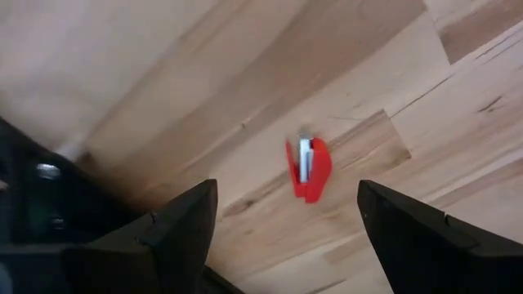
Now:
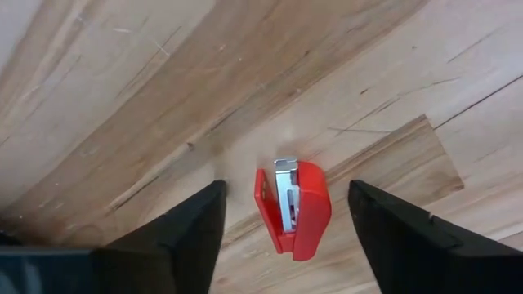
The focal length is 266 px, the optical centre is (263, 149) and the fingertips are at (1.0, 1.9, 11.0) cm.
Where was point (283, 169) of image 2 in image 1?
[305, 139]
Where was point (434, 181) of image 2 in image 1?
[392, 153]
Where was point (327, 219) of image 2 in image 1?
[328, 174]
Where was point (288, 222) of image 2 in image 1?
[304, 175]
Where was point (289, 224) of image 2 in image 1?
[305, 176]
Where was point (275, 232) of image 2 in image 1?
[296, 182]
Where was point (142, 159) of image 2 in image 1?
[211, 135]
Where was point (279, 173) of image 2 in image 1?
[303, 140]
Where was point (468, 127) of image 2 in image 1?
[409, 117]
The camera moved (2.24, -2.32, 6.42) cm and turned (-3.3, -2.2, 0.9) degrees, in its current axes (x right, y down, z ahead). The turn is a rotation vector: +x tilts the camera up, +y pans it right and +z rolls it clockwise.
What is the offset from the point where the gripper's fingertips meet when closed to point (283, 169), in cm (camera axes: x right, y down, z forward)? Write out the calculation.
Match in image 1: (305, 139)
Lens distortion: small
With the camera's turn undone = (305, 139) rotated by (3.3, 2.2, -0.9) degrees = (315, 123)
Disparity in y = 123 − 169 = -46 px
Pixels from centre = 123 − 149 = -26 px
Depth = (focal length × move down − pixels from centre × move ahead) ÷ disparity = (266 × (-2.32) − (-26) × 6.42) ÷ (-46) = (-617.12 − (-166.92)) ÷ (-46) = -450.2 ÷ (-46) = 9.8 cm
Right of the camera = (x − centre x) × depth ÷ focal length = (283 − 263) × 9.8 ÷ 266 = 0.7 cm
Down from the camera = (y − centre y) × depth ÷ focal length = (169 − 149) × 9.8 ÷ 266 = 0.7 cm
Offset = (right, down, depth) − fingertips = (0.7, 0.7, 9.8) − (1.0, 1.9, 11.0) = (-0.3, -1.2, -1.2) cm
Between the fingers? maybe
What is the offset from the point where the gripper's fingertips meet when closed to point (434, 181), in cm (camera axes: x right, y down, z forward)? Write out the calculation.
Match in image 1: (392, 153)
Lens distortion: small
With the camera's turn undone = (392, 153) rotated by (3.3, 2.2, -0.9) degrees = (405, 135)
Disparity in y = 135 − 181 = -46 px
Pixels from centre = 135 − 149 = -14 px
Depth = (focal length × move down − pixels from centre × move ahead) ÷ disparity = (266 × (-2.32) − (-14) × 6.42) ÷ (-46) = (-617.12 − (-89.88)) ÷ (-46) = -527.24 ÷ (-46) = 11.5 cm
Right of the camera = (x − centre x) × depth ÷ focal length = (434 − 263) × 11.5 ÷ 266 = 7.4 cm
Down from the camera = (y − centre y) × depth ÷ focal length = (181 − 149) × 11.5 ÷ 266 = 1.4 cm
Offset = (right, down, depth) − fingertips = (7.4, 1.4, 11.5) − (1.0, 1.9, 11.0) = (6.4, -0.5, 0.5) cm
Between the fingers? no
